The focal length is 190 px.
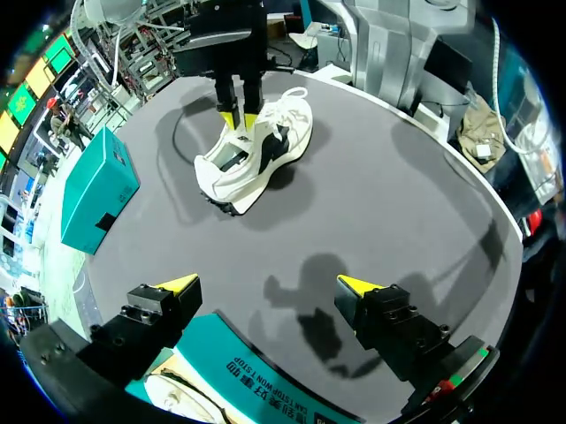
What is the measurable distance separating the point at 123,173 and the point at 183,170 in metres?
0.182

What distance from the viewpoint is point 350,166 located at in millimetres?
337

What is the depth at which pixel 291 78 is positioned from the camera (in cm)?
50.2

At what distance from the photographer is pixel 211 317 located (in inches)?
9.81

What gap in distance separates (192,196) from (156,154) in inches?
9.67

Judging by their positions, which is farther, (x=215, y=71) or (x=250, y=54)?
(x=215, y=71)

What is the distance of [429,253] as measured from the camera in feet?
0.805

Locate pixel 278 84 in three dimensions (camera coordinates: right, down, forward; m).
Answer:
(0.003, -0.403, 0.494)

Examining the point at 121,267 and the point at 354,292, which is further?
the point at 121,267

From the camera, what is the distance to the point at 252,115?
22.4 centimetres

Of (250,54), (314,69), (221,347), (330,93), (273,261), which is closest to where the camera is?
(250,54)

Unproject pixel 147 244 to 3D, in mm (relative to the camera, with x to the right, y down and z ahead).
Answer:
(-293, 74, 344)

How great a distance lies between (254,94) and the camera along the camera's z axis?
0.200 metres

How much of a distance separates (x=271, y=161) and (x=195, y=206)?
0.180 metres

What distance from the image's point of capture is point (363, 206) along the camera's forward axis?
0.992 ft

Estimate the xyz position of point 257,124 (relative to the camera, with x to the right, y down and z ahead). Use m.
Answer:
(-0.030, -0.133, 0.262)

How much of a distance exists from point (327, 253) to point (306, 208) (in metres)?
0.085

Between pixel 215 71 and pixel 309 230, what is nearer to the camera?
pixel 215 71

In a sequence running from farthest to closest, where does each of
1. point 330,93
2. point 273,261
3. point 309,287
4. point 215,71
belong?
point 330,93
point 273,261
point 309,287
point 215,71

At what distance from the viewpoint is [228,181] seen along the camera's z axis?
28.1cm

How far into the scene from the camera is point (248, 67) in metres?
0.164

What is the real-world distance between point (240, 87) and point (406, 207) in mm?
597

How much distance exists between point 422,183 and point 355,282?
0.339 m
